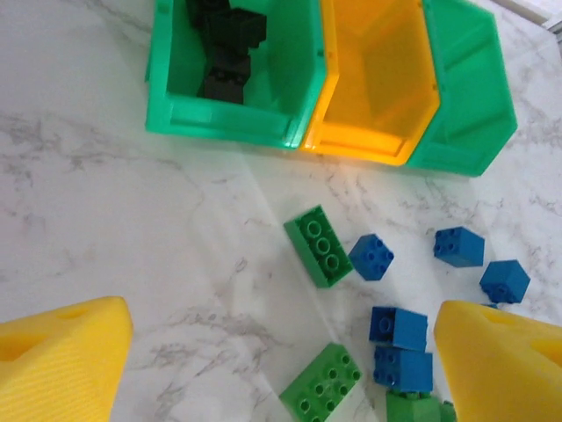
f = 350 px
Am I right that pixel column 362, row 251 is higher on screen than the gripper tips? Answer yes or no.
yes
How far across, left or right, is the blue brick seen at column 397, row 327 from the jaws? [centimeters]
right by 9.7 centimeters
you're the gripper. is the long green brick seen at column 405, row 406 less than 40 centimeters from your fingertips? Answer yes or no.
yes
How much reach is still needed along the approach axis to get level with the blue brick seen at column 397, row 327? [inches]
5.5 inches
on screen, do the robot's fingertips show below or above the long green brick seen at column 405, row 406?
above
